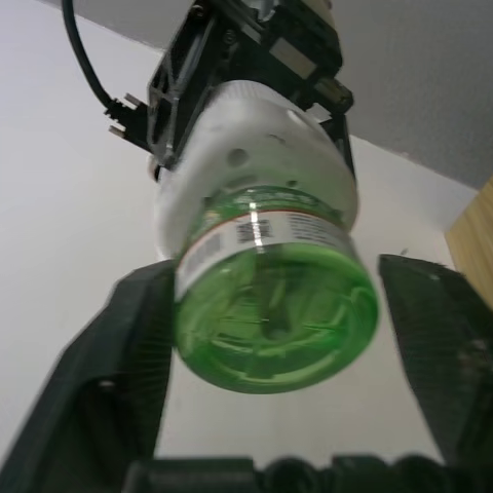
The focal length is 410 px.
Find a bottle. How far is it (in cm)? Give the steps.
Pixel: (315, 320)
Opposite edges: (176, 289), (373, 289)
Size in pixels = 373 - 176 = 197 px
Actual size ≈ 4.4 cm
Depth = focal length · actual size / size in pixels = 410 · 4.4 / 197 = 9.2 cm
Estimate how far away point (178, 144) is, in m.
0.130
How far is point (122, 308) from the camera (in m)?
0.075
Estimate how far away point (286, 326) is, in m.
0.097
